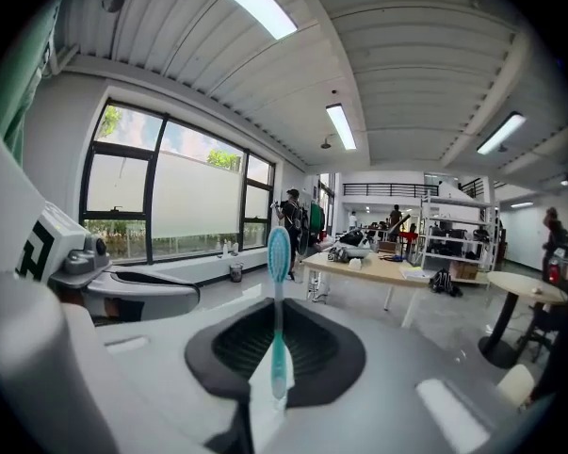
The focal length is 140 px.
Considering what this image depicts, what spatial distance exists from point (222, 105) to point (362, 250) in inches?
109.23

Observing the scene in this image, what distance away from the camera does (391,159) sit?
2885mm

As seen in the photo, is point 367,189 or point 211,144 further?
point 367,189

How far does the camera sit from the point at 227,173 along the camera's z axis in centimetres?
251.6

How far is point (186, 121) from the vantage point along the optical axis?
5.554 ft

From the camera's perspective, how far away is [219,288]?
2013mm

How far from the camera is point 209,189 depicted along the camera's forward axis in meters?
2.263

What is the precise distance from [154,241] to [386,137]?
4322mm

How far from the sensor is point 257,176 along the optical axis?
10.513 feet

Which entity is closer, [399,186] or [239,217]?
[239,217]

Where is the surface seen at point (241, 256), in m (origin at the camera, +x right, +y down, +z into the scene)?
(-0.816, 0.573, 2.634)

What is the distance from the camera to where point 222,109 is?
177.9cm

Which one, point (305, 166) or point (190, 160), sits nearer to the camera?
point (190, 160)

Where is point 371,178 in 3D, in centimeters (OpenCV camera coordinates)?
(302.0, -167.8, 433.2)

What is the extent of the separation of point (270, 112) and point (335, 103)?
1.041 metres

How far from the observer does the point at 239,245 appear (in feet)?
9.492

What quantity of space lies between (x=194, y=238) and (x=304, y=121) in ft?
9.125
